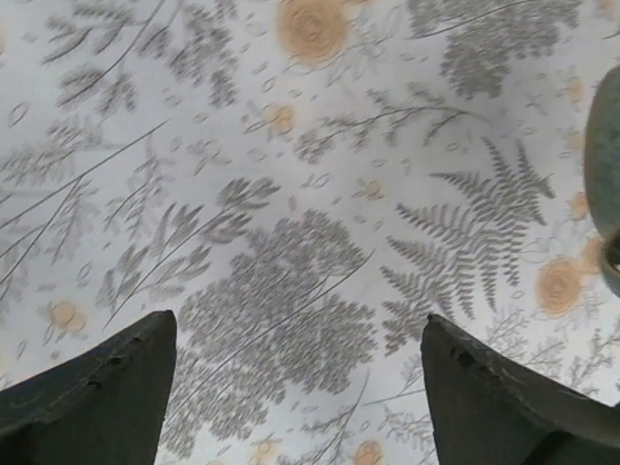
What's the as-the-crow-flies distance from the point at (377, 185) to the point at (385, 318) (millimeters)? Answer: 78
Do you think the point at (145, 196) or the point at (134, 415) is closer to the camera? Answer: point at (134, 415)
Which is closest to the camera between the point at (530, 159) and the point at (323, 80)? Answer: point at (323, 80)
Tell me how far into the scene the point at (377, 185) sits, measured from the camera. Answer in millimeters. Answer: 319
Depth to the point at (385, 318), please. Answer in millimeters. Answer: 328
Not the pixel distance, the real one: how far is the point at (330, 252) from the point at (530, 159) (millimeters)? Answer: 151
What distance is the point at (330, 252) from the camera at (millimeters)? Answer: 310
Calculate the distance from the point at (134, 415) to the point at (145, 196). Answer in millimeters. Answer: 173
